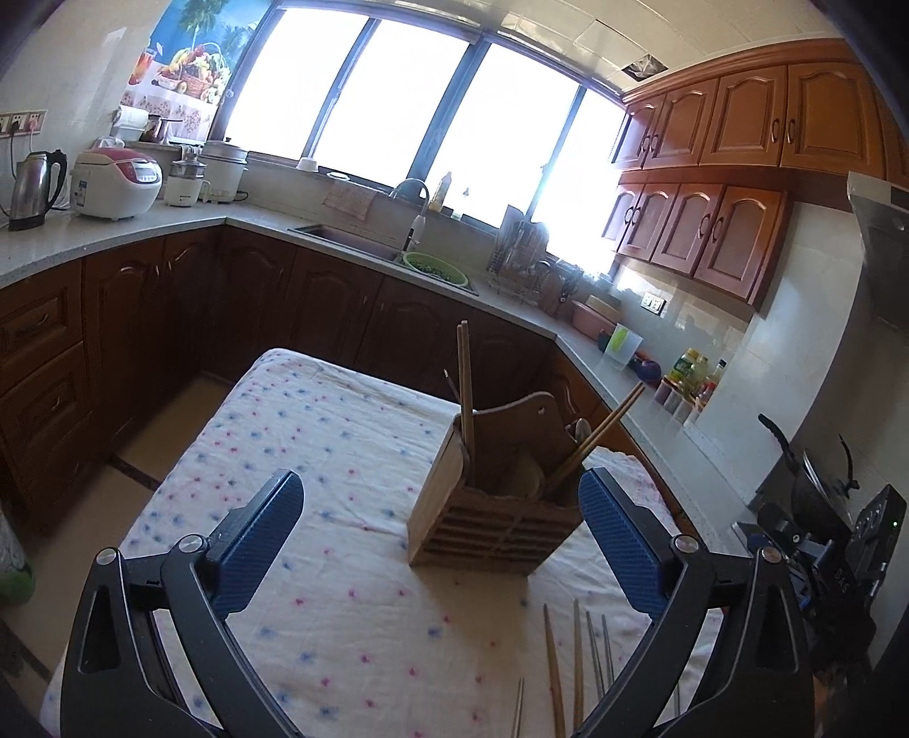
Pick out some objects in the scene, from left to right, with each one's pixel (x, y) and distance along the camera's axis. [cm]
- white electric pot: [224, 176], 124.2 cm
- white rice cooker: [226, 162], 120.7 cm
- silver faucet: [414, 236], 155.9 cm
- green plastic basket: [428, 265], 148.6 cm
- wooden utensil holder: [453, 522], 27.5 cm
- wooden chopstick: [583, 449], 32.2 cm

